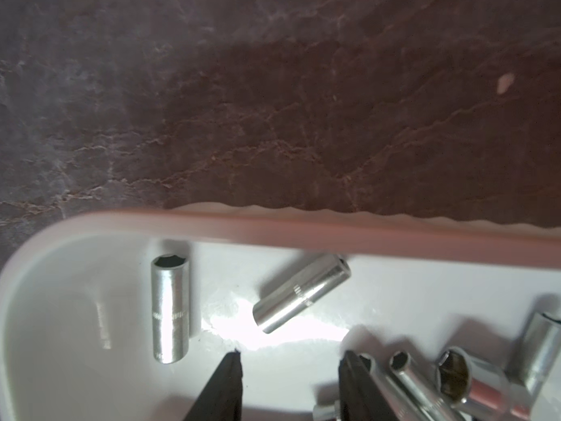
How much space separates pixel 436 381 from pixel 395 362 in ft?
0.069

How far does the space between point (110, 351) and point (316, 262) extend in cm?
10.1

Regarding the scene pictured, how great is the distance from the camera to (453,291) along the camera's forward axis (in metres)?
0.121

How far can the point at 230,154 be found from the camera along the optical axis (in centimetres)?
12.6

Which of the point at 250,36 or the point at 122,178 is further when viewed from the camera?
the point at 122,178

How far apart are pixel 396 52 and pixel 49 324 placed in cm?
15.4

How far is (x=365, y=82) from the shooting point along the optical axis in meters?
0.112

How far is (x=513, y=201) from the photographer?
0.113 meters

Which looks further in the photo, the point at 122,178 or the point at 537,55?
the point at 122,178

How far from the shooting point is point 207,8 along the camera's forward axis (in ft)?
0.376

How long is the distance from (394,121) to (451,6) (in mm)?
43

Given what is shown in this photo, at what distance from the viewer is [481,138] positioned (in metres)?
0.111

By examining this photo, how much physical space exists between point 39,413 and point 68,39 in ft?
0.459

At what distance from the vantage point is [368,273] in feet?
0.411

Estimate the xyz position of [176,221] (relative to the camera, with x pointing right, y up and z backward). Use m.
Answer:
(-0.024, -0.002, -0.064)

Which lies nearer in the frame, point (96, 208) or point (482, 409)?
point (482, 409)

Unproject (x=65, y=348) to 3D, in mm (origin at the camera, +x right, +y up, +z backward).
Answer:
(-77, -46, -98)

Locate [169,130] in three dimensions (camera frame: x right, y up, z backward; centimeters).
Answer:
(-5.1, 3.5, -12.8)

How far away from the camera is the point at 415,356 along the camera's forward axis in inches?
5.16

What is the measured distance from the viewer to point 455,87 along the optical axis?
0.355 feet

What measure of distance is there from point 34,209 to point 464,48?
21.4 centimetres
